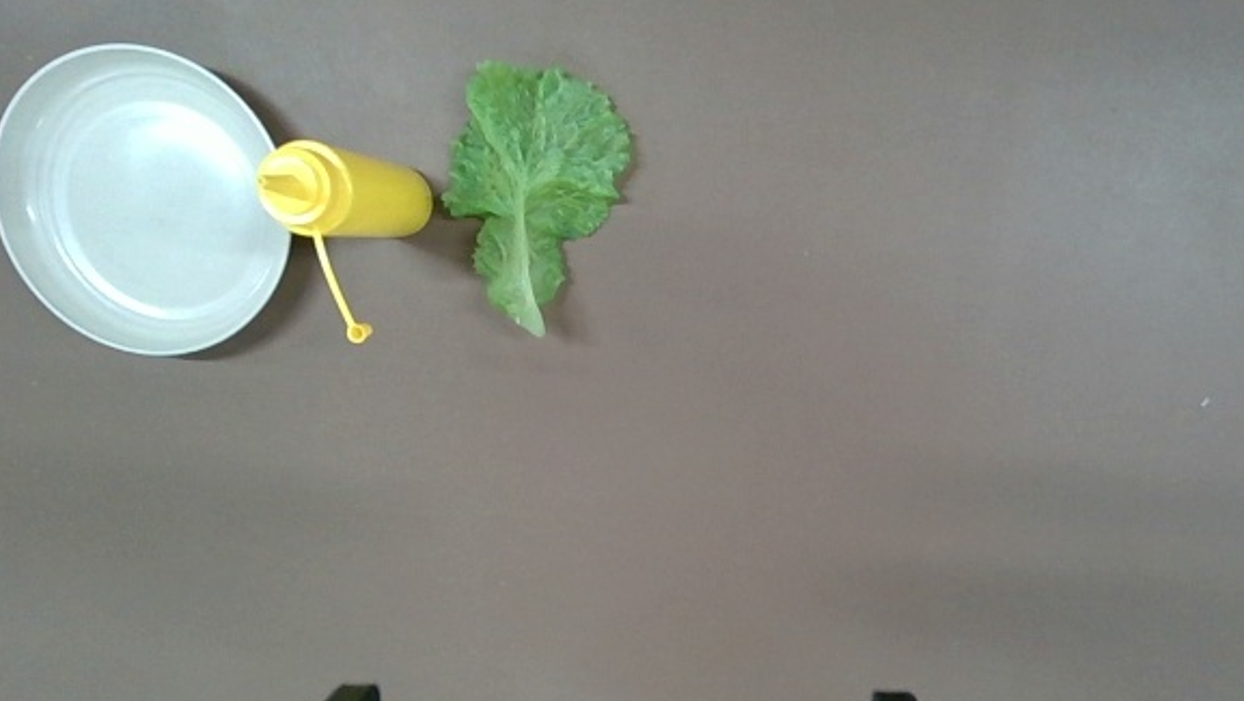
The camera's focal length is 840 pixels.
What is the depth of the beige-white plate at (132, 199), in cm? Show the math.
Physical size ≈ 19.8 cm
Edges: (142, 46), (142, 352)
Apparent size = 352 - 46 = 306 px
Depth = focal length × physical size / apparent size = 840 × 19.8 / 306 = 54.4 cm
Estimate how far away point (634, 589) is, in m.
0.612
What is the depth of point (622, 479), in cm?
59.6
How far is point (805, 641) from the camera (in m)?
0.615
